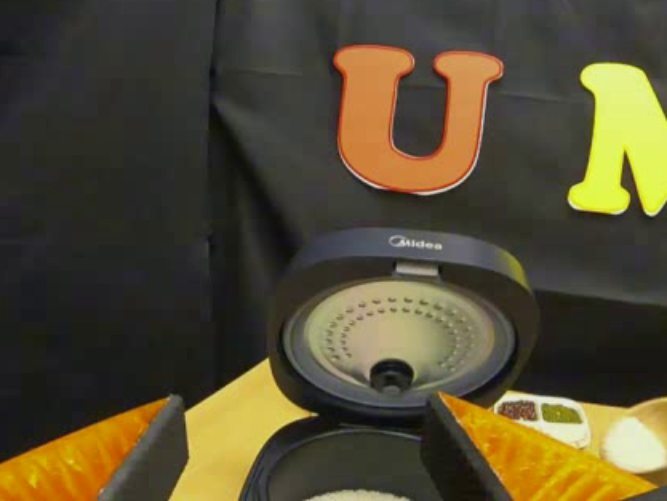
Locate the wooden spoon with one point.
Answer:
[666,432]

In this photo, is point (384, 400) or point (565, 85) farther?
point (565, 85)

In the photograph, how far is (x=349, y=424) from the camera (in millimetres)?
468

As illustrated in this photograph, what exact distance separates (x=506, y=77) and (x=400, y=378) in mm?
644

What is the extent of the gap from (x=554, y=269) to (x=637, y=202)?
7.76 inches

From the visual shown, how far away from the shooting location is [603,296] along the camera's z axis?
2.596ft

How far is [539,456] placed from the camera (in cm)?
10.9

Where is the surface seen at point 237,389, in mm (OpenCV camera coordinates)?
(-138, 234, 715)

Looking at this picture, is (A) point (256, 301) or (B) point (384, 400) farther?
(A) point (256, 301)

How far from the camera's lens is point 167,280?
95.7 centimetres

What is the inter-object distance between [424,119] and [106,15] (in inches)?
23.64

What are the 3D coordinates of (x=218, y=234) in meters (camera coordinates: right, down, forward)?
(-0.237, -0.034, 1.032)

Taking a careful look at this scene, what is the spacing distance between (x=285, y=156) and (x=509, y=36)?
19.28 inches

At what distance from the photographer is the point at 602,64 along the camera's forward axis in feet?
2.397

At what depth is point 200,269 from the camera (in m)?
1.017

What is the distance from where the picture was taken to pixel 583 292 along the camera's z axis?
80.4 centimetres

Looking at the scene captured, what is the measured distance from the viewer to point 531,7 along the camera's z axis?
75.6 centimetres

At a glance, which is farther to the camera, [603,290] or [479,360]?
[603,290]
